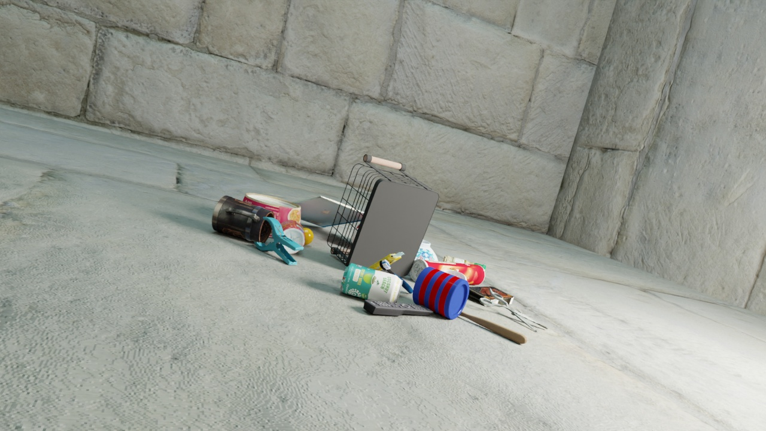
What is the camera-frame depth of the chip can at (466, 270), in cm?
127.6
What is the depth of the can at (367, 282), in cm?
96.1
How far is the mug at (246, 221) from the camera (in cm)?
116.1
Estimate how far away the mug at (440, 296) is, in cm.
101.0
